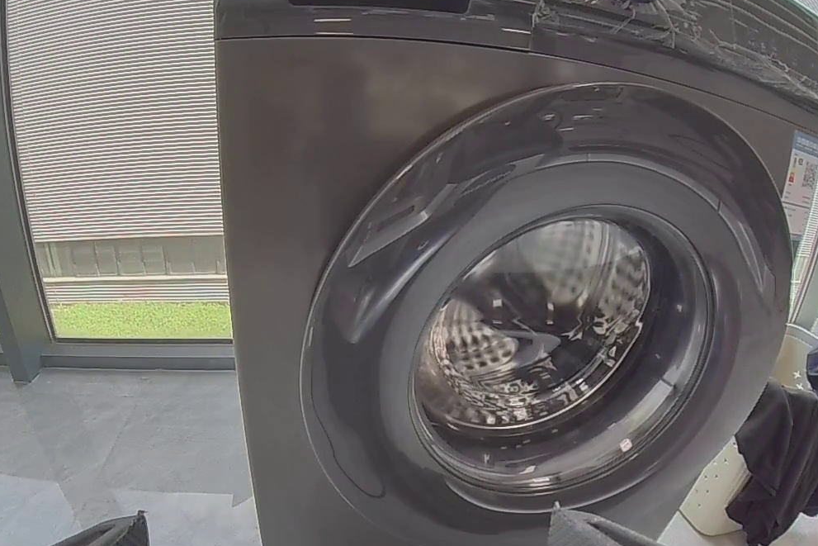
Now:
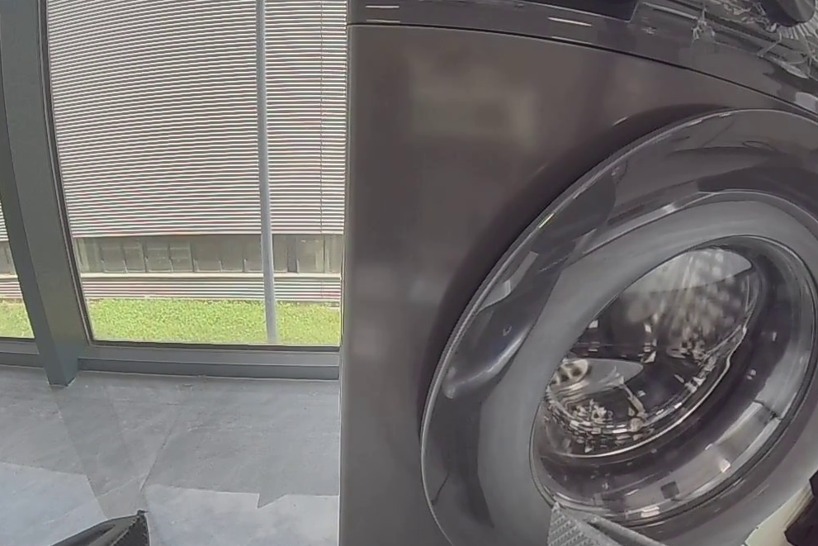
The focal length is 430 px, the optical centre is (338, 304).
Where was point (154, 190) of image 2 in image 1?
[111, 190]
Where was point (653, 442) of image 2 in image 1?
[564, 414]
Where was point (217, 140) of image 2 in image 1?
[169, 141]
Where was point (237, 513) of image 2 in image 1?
[187, 496]
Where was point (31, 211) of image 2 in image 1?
out of view
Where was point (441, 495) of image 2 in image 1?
[333, 457]
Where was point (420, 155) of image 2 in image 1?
[284, 150]
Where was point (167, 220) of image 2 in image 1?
[124, 218]
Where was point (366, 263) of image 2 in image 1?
[246, 245]
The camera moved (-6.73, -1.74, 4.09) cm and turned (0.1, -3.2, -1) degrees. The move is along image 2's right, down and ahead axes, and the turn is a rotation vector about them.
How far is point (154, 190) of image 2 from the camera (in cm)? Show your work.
In image 1: (111, 190)
Lens distortion: too large to triangulate
Estimated depth ≈ 101.8 cm
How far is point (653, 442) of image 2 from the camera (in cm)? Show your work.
In image 1: (564, 414)
Lens distortion: too large to triangulate
Estimated depth ≈ 41.0 cm
